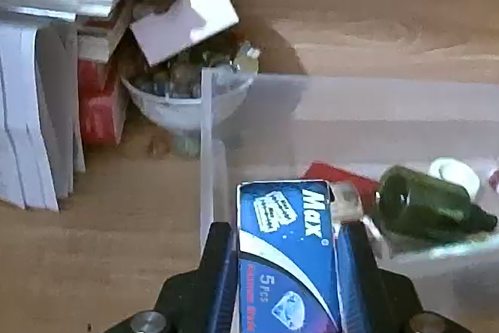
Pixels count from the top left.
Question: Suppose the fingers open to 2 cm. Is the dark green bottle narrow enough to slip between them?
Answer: No.

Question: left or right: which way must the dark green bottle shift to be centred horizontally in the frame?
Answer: Left.

